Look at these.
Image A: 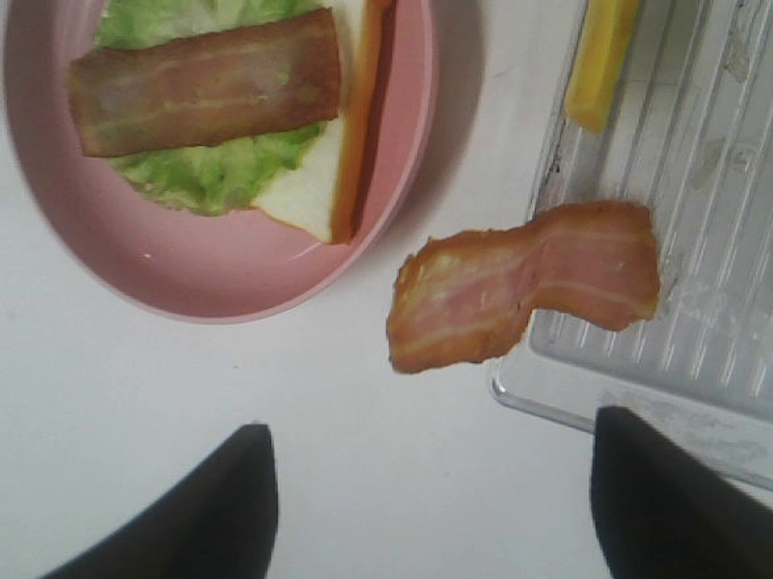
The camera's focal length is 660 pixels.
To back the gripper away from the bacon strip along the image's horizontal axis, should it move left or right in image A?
left
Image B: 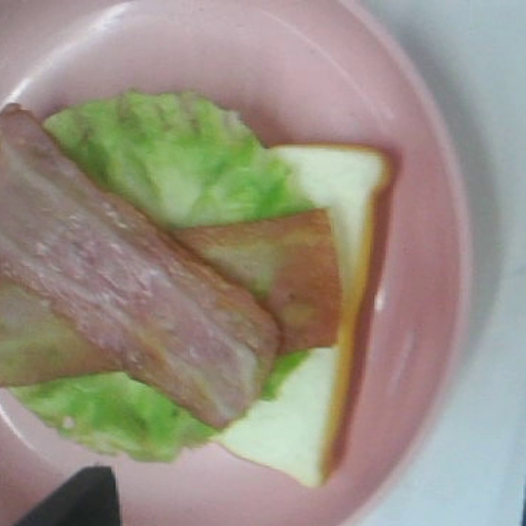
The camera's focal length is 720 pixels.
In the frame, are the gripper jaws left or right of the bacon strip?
right
